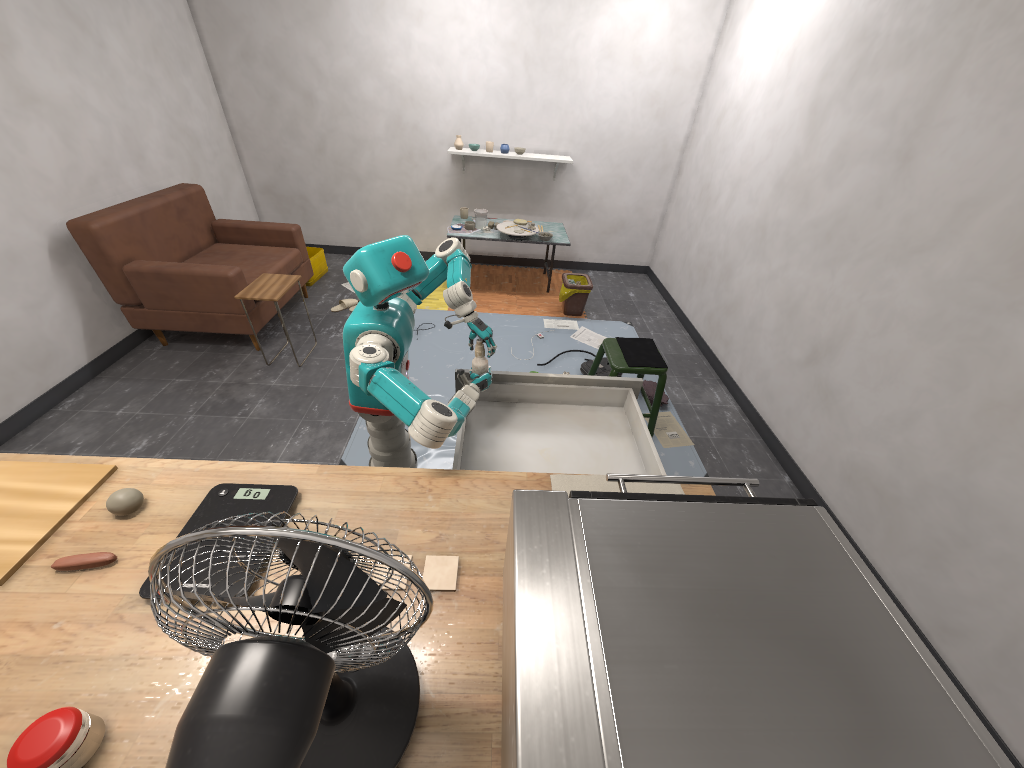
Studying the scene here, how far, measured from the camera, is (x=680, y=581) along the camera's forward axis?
1.441 ft

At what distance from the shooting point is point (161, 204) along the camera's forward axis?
2461 mm

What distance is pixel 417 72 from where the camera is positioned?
314.6 centimetres

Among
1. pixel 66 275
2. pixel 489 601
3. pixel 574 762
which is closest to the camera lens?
pixel 574 762

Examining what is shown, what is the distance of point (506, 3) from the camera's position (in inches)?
114.01

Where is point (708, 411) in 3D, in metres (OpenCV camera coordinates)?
(1.283, 0.180, 2.487)

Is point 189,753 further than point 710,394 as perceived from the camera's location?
No

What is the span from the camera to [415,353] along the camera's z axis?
276.1 centimetres

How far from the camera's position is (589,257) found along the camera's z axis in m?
4.135

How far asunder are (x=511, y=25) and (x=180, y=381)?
350.8cm

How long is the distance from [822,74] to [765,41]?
74.8cm

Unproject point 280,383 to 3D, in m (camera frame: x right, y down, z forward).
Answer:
(-1.462, -0.003, 2.407)

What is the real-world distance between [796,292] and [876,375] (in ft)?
2.174

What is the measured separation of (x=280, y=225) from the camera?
9.550 feet

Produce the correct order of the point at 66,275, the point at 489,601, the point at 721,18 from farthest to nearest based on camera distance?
the point at 721,18 > the point at 66,275 > the point at 489,601

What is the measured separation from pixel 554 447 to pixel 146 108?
3631 mm

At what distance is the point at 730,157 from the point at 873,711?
133.20 inches

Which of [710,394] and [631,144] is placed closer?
[710,394]

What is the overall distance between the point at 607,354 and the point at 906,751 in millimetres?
1824

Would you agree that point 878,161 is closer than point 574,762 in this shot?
No

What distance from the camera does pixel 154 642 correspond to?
0.573 meters

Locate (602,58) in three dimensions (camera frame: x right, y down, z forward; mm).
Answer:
(737, -2650, 3101)

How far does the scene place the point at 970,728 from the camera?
35.2 centimetres
